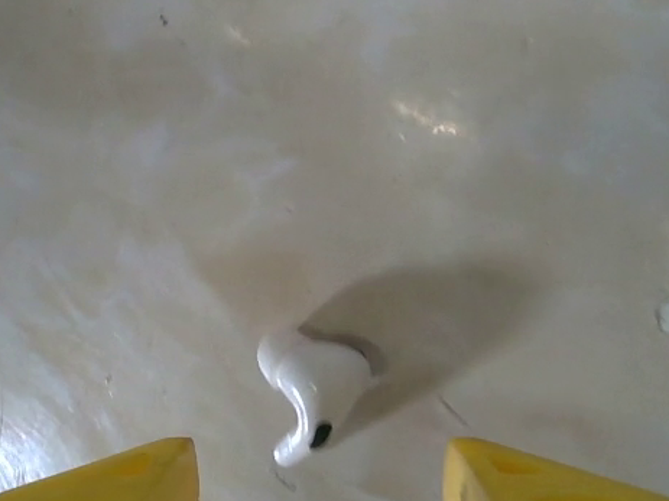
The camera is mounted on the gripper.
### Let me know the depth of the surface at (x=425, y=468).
11.5 centimetres.

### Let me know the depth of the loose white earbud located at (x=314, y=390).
10.6 centimetres.

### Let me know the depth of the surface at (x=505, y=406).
10.8 centimetres.

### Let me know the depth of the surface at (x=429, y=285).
10.9 centimetres.

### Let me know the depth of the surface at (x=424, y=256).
10.9 centimetres.

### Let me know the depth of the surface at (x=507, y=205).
10.2 centimetres.

